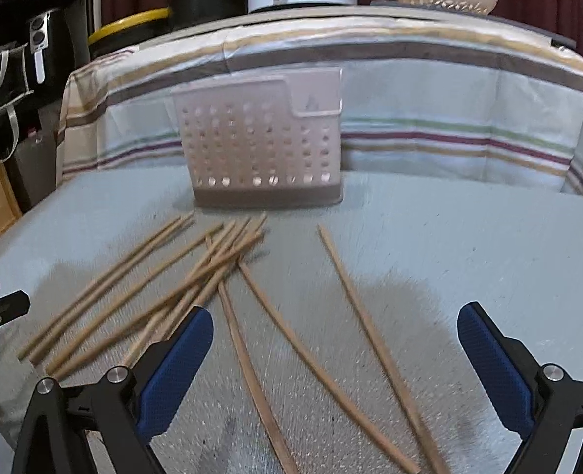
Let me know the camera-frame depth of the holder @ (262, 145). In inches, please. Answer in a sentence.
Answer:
Looking through the camera, the holder @ (262, 145) is about 12.1 inches away.
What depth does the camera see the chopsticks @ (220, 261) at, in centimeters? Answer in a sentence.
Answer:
From the viewpoint of this photo, the chopsticks @ (220, 261) is 25.4 centimeters away.
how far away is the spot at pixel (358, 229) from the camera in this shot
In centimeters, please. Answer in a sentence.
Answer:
From where the picture was taken, the spot at pixel (358, 229) is about 29.5 centimeters away.
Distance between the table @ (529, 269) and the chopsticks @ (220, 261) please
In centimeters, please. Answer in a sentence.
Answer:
The estimated distance from the chopsticks @ (220, 261) to the table @ (529, 269) is 27.9 centimeters.
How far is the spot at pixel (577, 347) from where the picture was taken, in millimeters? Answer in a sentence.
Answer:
Along the camera's viewing axis, the spot at pixel (577, 347) is 138 millimeters out.
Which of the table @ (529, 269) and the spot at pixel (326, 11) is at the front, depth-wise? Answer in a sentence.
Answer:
Looking at the table @ (529, 269) and the spot at pixel (326, 11), the camera sits closer to the table @ (529, 269).
